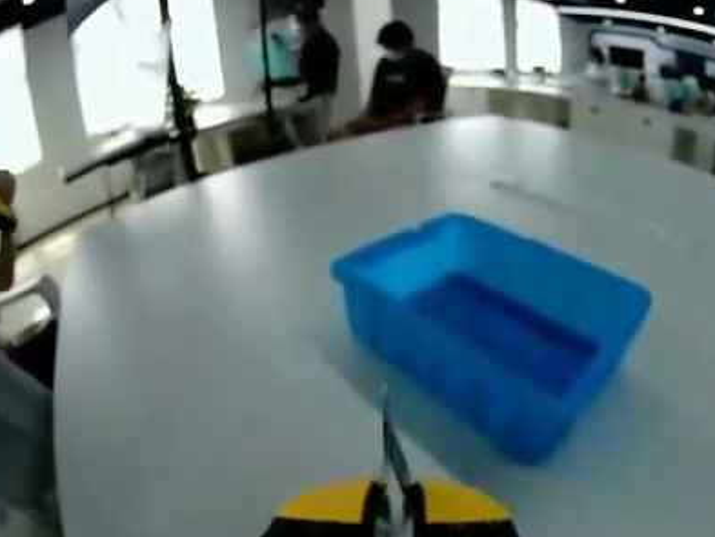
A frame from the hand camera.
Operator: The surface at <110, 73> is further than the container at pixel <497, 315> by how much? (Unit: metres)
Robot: Approx. 2.820 m.
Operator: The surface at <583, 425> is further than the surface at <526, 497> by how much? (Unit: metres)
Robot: Approx. 0.029 m.
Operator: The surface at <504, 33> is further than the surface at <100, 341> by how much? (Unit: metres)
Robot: Approx. 4.512 m.
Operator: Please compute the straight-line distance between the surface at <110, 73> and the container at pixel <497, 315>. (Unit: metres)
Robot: Approx. 4.476 m.
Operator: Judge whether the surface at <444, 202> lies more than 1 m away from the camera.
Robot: No.
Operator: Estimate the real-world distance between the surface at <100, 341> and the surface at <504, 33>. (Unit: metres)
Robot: Approx. 6.309 m.
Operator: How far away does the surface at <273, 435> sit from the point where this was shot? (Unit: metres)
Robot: Approx. 0.198 m.
